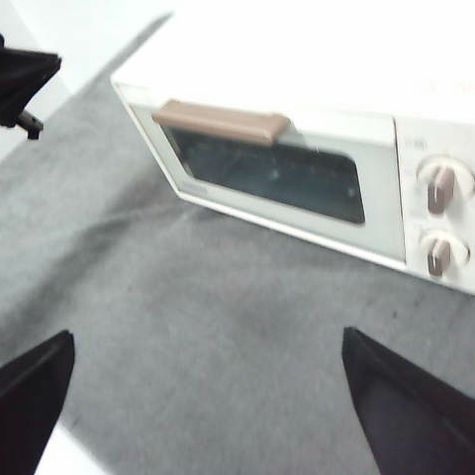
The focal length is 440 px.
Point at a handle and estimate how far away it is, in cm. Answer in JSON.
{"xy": [240, 126], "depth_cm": 35.5}
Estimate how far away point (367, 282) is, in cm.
44.2
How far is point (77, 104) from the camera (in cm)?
91.3
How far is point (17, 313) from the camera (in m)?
0.588
